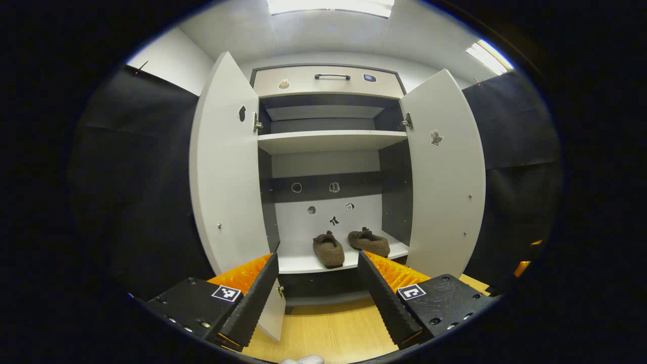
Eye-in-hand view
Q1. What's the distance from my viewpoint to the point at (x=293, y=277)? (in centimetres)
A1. 61.0 centimetres.

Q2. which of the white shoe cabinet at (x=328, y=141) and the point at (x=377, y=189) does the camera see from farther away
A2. The point at (x=377, y=189), it's more distant.

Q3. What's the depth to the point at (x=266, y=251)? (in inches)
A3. Roughly 15.7 inches.

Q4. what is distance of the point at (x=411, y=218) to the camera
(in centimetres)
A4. Its depth is about 50.1 centimetres.

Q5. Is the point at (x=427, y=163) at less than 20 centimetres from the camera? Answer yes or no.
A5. no

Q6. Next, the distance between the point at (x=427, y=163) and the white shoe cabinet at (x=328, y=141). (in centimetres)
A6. Roughly 31.9 centimetres.

